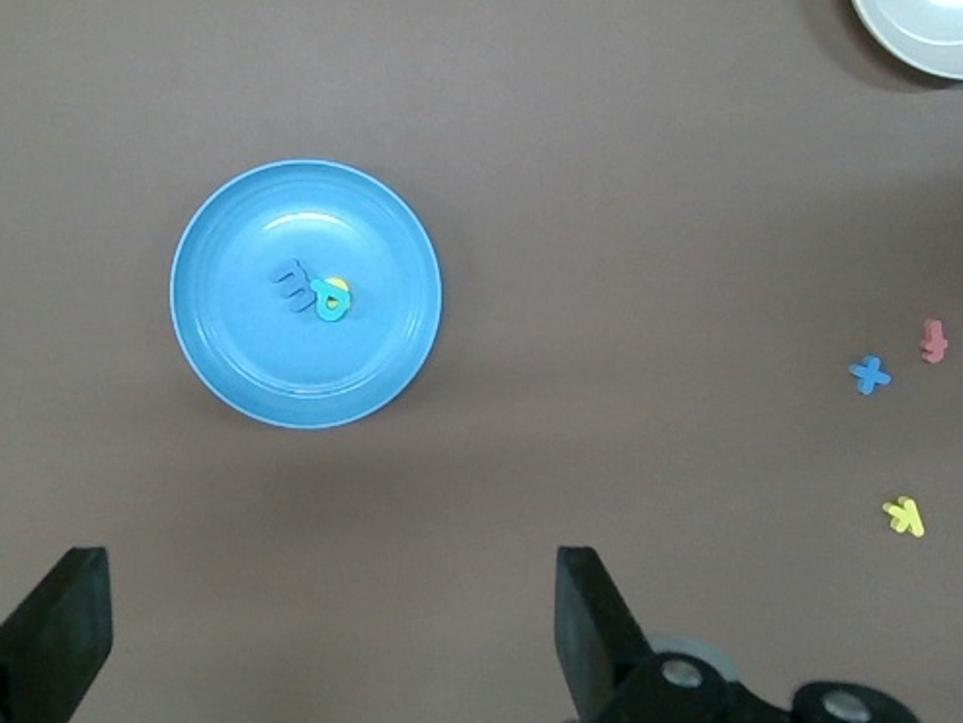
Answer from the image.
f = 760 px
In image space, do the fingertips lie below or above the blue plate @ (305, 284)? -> In the shot, the fingertips are below the blue plate @ (305, 284).
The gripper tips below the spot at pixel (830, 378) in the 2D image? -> Yes.
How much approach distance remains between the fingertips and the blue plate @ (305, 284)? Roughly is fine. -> Close to 0.41m.
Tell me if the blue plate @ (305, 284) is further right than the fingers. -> No
